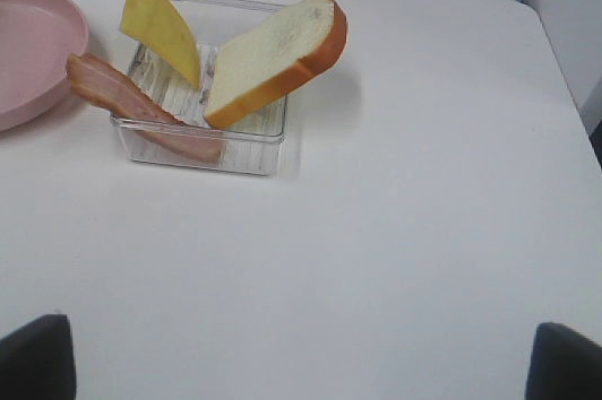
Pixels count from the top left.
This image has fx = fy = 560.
Query: If a divider were set up midway between the bread slice near (298, 43) and the yellow cheese slice near (152, 20), which compartment would the yellow cheese slice near (152, 20) end up in, from the camera's view: left or right?
Result: left
Query: If this photo were mirrored by mistake, on which side of the crust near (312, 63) would the yellow cheese slice near (152, 20) appear, right or left?
Result: right
